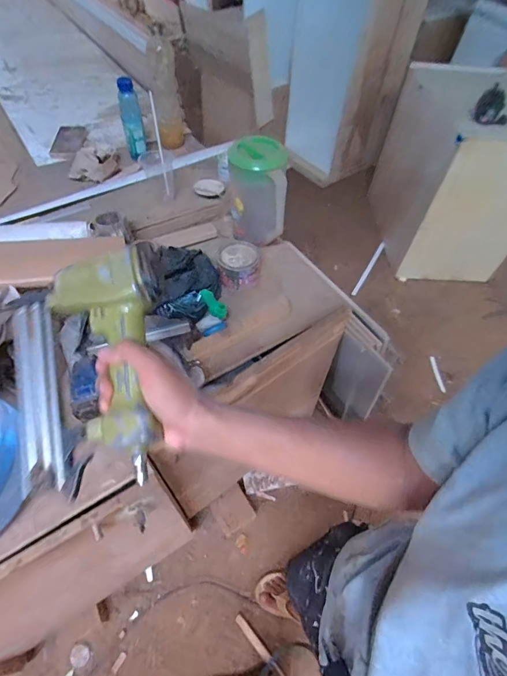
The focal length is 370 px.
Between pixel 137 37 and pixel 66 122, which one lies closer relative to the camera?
pixel 66 122

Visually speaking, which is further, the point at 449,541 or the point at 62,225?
the point at 62,225

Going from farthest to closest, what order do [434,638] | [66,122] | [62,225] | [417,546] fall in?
[66,122] → [62,225] → [417,546] → [434,638]

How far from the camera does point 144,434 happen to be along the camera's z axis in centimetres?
33.1

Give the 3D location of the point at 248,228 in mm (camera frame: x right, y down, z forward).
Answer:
(-14, -275, 918)

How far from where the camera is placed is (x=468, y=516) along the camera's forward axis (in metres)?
0.248

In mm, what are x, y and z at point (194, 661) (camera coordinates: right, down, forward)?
(-192, 1047, 1184)

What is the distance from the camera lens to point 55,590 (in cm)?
111.8

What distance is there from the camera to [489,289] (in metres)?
2.265

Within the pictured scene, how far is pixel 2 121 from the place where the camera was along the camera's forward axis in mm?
1363

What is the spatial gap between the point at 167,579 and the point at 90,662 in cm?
29.9

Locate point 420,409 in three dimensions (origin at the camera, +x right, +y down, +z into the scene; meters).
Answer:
(0.916, 0.392, 2.008)

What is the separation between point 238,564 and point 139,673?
0.422 metres

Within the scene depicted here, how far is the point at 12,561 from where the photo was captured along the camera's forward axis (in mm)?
548

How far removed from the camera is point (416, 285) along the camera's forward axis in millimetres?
2383

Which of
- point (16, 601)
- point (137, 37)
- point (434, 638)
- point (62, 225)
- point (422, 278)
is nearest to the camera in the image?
point (434, 638)

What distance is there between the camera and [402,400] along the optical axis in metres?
2.026

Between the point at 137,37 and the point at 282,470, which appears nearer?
the point at 282,470

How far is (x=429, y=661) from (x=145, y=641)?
1.279 metres

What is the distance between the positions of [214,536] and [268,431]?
3.789 ft

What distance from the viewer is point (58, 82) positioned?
1552mm

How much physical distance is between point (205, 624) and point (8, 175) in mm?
1588

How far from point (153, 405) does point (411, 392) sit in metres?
1.946
